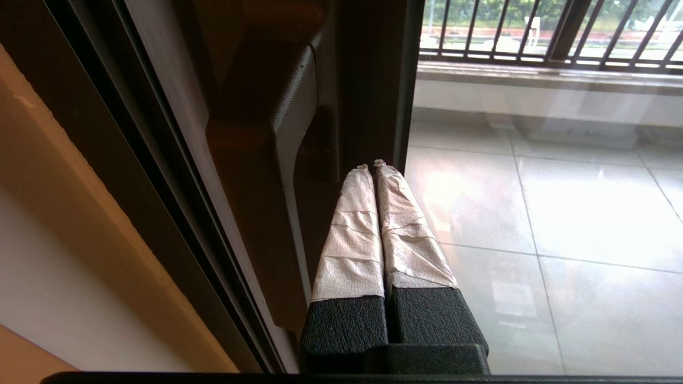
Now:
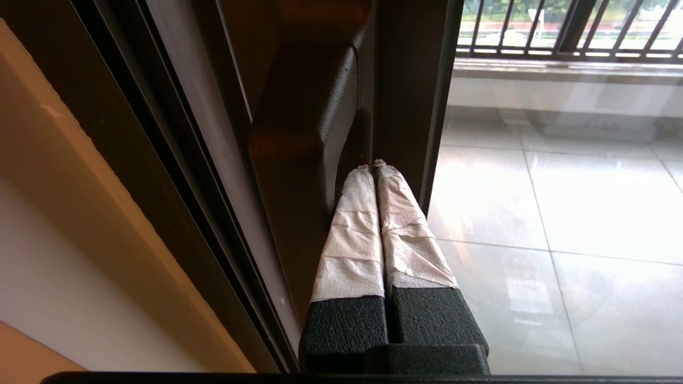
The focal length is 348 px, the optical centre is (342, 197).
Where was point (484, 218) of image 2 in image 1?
[473, 221]
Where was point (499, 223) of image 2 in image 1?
[488, 226]
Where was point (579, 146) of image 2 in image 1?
[569, 153]
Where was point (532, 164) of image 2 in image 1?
[520, 169]
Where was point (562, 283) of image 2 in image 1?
[548, 287]
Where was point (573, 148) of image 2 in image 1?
[563, 154]
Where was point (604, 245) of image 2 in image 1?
[590, 250]
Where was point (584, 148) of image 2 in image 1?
[573, 154]
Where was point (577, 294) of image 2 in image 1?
[563, 298]
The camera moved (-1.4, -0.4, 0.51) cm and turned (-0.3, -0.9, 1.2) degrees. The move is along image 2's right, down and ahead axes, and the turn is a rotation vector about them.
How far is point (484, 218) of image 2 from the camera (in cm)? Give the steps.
Same point in image 1: (473, 221)
Lens distortion: small
With the camera's turn undone = (473, 221) rotated by (0.3, 0.9, -1.2) degrees = (480, 216)
Parallax in x = 480 - 484 = -4 px, too small to triangulate
Depth ≈ 148.0 cm
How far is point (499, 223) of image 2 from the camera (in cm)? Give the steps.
Same point in image 1: (488, 226)
Lens distortion: small
With the camera's turn undone = (488, 226) rotated by (0.3, 0.9, -1.2) degrees = (495, 221)
Parallax in x = 495 - 499 = -4 px, too small to triangulate
Depth ≈ 145.7 cm
